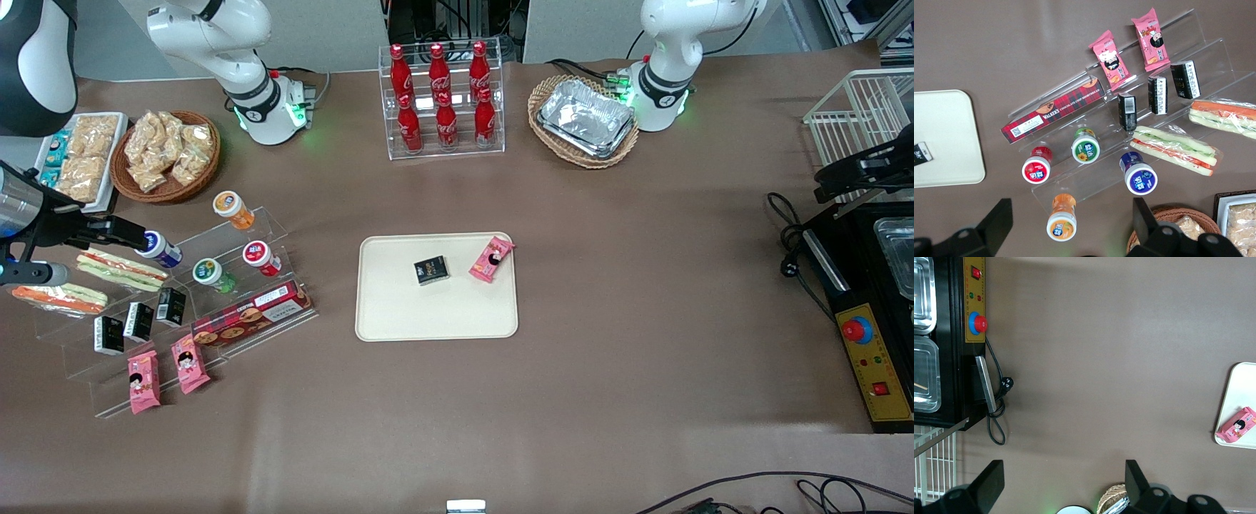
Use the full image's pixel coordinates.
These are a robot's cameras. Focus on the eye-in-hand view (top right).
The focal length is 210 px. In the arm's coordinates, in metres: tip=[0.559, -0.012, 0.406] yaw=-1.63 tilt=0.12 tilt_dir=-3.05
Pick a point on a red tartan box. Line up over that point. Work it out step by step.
Red tartan box: pixel (1054, 110)
Going straight down, the gripper lands at: (1081, 112)
Offset right in the image ≈ -0.054 m
Offset up in the image ≈ 0.022 m
Image right, in the arm's axes = (cos(yaw), sin(yaw)) = (cos(-1.63), sin(-1.63)) = (-0.059, -0.998)
Image up, in the arm's axes = (-sin(yaw), cos(yaw)) = (0.998, -0.059)
Move = offset right * image right + offset up * image up = -0.054 * (-0.059, -0.998) + 0.022 * (0.998, -0.059) = (0.025, 0.053) m
Goal = tip + move = (0.559, -0.012) + (0.025, 0.053) = (0.584, 0.041) m
Distance to move = sqrt(0.025^2 + 0.053^2) = 0.059 m
Lined up already (within 0.02 m)? 0.059 >= 0.02, so no
